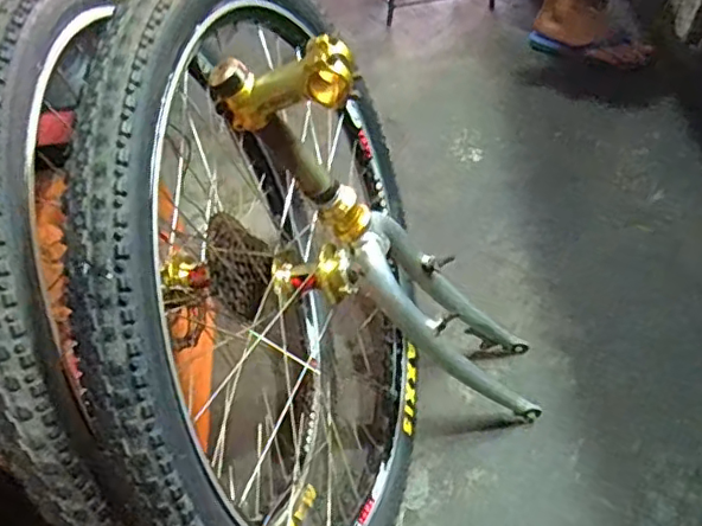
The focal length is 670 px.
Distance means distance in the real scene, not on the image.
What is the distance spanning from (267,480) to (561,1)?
1134mm

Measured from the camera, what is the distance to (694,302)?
1.03 m

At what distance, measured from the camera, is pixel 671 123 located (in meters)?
1.25

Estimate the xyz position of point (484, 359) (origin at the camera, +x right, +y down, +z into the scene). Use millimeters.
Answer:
(201, 146, 1008)

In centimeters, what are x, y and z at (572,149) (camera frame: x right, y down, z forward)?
(41.7, -21.4, 125.9)

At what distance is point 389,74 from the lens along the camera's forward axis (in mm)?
1424

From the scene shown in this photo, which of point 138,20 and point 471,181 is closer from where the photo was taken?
point 138,20

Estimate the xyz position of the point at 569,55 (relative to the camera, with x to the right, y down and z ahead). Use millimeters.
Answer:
(466, -443, 1422)

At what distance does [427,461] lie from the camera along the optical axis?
2.977 ft

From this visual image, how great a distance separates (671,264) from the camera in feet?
3.52

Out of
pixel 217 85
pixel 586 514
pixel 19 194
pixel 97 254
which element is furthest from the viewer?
pixel 586 514

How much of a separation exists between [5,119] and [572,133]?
1074 millimetres

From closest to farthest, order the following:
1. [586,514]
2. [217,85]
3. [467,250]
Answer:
[217,85], [586,514], [467,250]

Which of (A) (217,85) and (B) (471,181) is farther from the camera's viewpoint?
(B) (471,181)

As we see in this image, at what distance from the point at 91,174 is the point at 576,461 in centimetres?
73.8

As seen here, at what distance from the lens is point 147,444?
1.369ft

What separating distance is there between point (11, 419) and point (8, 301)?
7.6 cm

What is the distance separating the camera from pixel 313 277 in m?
0.69

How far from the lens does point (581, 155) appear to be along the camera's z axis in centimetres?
124.5

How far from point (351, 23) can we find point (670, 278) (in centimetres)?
93.7

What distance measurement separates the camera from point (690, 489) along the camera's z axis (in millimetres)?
870

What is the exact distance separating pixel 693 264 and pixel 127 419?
0.95 meters
